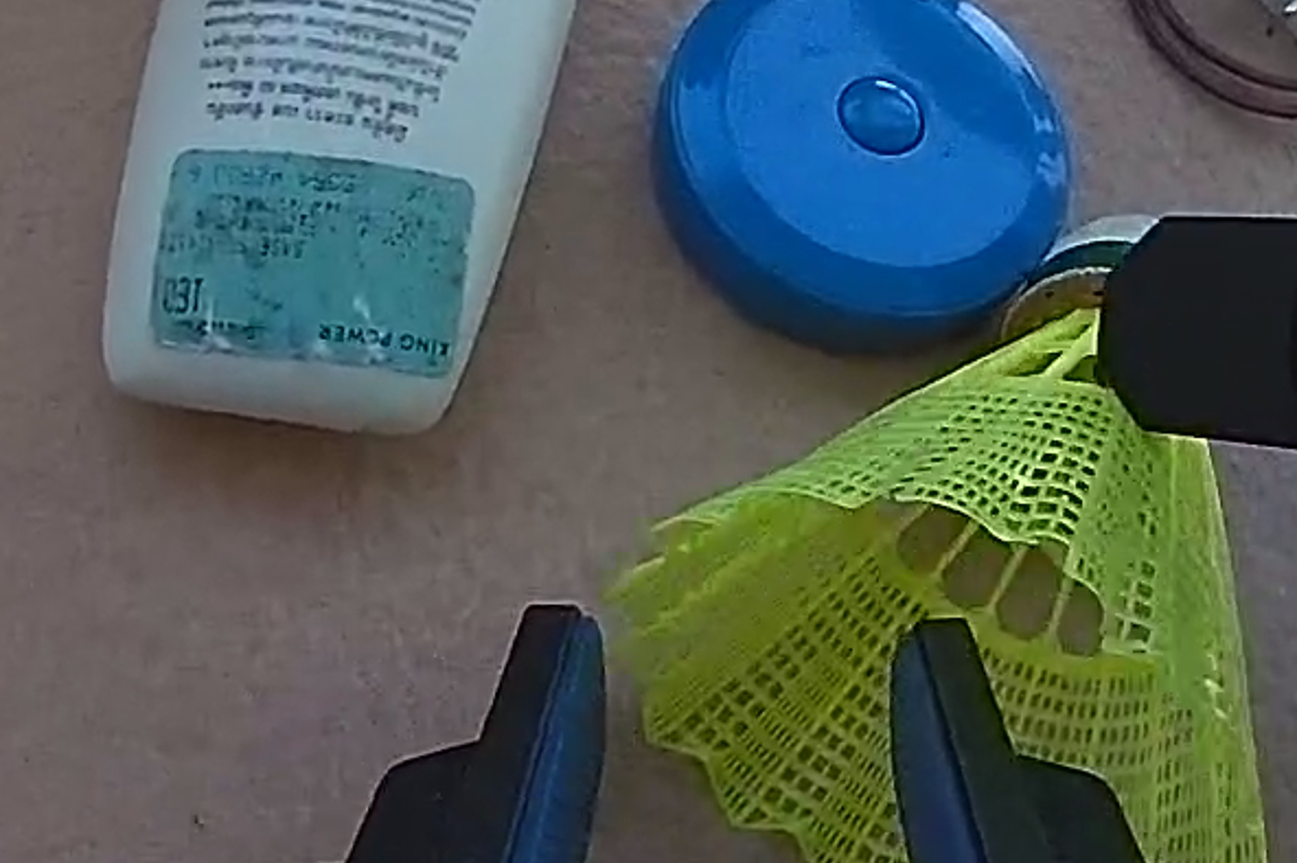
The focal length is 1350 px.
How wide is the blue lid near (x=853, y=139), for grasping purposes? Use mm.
48 millimeters
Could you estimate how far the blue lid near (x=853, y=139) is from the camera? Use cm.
15.1 centimeters
